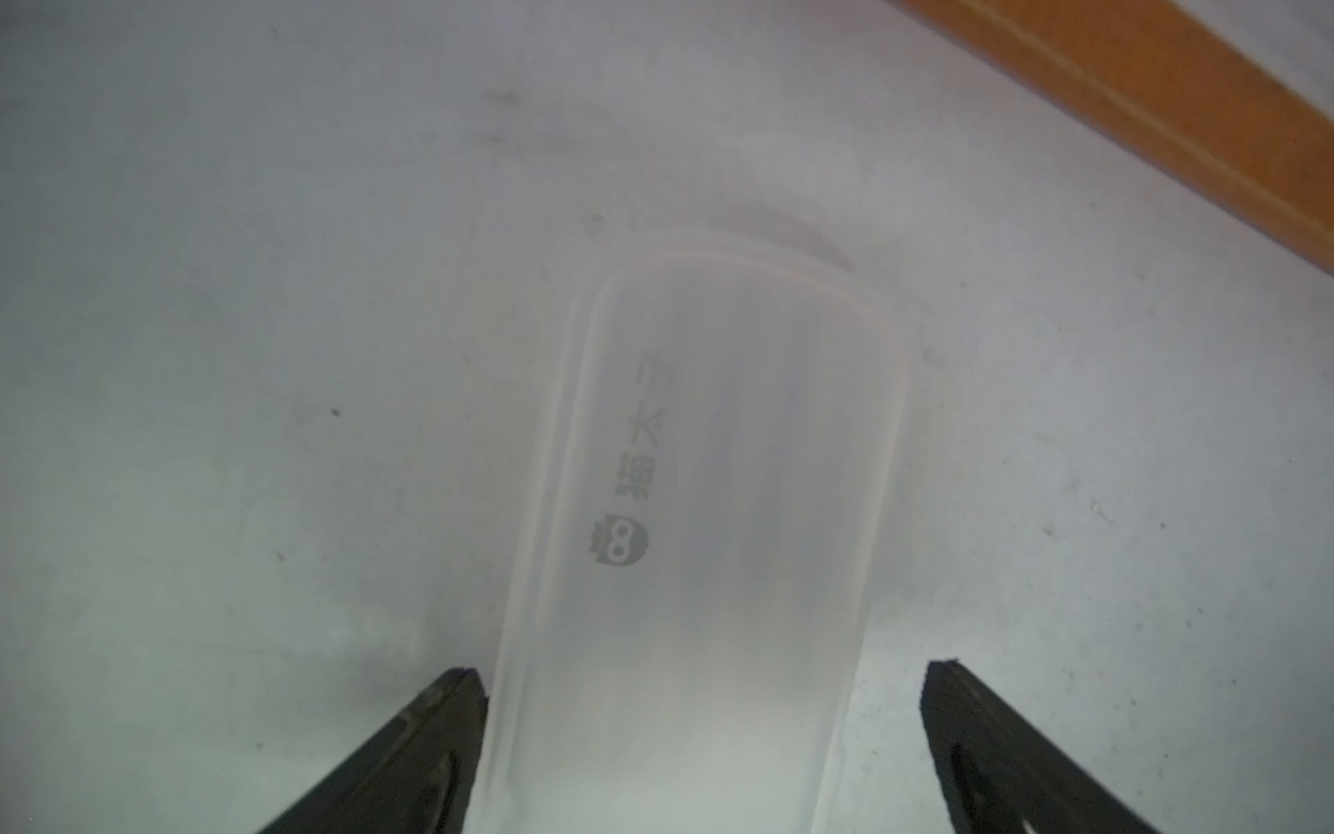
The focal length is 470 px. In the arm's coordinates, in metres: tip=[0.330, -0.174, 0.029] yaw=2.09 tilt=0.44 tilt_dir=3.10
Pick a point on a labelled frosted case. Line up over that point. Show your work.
Labelled frosted case: pixel (683, 638)
Going straight down, the gripper lands at: (675, 653)
Offset right in the picture ≈ 0.002 m
Offset up in the picture ≈ 0.003 m
Picture right, in the arm's axes = (cos(yaw), sin(yaw)) = (cos(2.09), sin(2.09)) = (-0.496, 0.868)
Picture up, in the arm's axes = (-sin(yaw), cos(yaw)) = (-0.868, -0.496)
Move = offset right × picture right + offset up × picture up = 0.002 × (-0.496, 0.868) + 0.003 × (-0.868, -0.496) = (-0.004, 0.000) m
Target = tip + move = (0.330, -0.174) + (-0.004, 0.000) = (0.326, -0.174) m
Distance to move = √((-0.004)² + 0.000²) = 0.004 m
Lined up before moving (within 0.02 m)? 0.004 < 0.02, so yes
